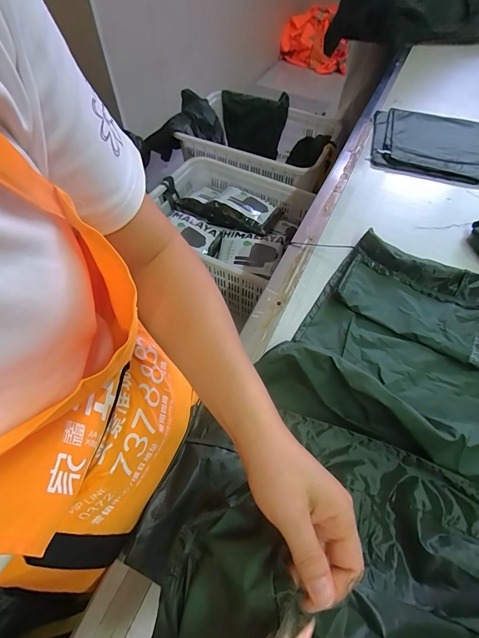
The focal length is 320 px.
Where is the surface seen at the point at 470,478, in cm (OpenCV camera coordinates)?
(27.4, 19.0, 35.8)

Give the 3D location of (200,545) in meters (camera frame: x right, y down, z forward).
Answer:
(-0.029, 0.176, 0.244)

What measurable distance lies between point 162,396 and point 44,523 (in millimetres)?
158

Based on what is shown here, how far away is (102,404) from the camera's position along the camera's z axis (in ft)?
0.86

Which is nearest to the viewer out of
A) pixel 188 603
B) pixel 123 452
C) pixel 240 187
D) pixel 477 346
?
pixel 188 603

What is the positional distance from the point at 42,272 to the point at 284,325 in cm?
39.1

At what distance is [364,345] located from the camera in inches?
19.76

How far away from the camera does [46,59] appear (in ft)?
0.58

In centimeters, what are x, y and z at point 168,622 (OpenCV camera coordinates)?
(-5.0, 21.7, 22.4)

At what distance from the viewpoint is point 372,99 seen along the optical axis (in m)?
1.00

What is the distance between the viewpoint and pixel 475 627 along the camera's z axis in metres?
0.26

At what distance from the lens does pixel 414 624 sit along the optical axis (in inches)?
9.43

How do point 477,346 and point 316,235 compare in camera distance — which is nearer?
point 477,346

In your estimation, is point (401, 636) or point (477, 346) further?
point (477, 346)

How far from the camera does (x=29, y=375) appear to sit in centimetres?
18.4

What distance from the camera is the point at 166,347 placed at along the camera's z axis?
0.30 metres

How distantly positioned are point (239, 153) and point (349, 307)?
131.8 centimetres

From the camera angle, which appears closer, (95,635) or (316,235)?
(95,635)

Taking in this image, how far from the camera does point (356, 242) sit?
62.0cm

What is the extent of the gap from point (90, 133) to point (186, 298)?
0.13m

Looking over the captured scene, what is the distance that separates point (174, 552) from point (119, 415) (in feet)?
0.41

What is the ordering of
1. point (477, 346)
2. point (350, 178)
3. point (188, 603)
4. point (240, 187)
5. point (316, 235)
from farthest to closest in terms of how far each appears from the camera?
point (240, 187)
point (350, 178)
point (316, 235)
point (477, 346)
point (188, 603)

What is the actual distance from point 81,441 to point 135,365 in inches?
4.30
